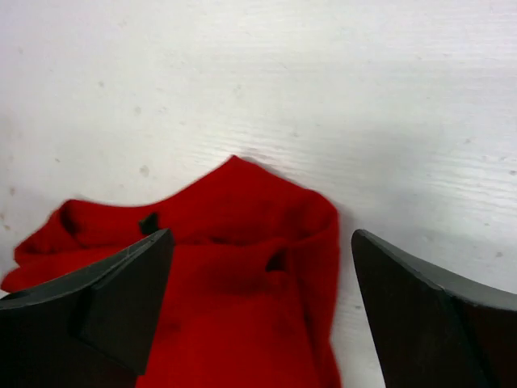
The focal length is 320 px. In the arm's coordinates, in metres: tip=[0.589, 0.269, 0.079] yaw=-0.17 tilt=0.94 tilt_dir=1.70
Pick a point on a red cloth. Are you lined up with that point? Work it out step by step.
Red cloth: pixel (246, 314)
Where the gripper would land if it went straight down: (293, 228)
Offset right in the image ≈ -0.029 m
Offset up in the image ≈ -0.056 m
Image right, in the arm's axes = (cos(yaw), sin(yaw)) = (cos(-0.17), sin(-0.17)) = (0.986, -0.169)
Image up, in the arm's axes = (-sin(yaw), cos(yaw)) = (0.169, 0.986)
Move = offset right × image right + offset up × image up = -0.029 × (0.986, -0.169) + (-0.056) × (0.169, 0.986) = (-0.038, -0.050) m
Target = tip + move = (0.589, 0.269) + (-0.038, -0.050) = (0.551, 0.219) m
Length of the move = √((-0.038)² + (-0.050)²) = 0.063 m
Lined up (within 0.02 m)? 0.063 ≥ 0.02, so no
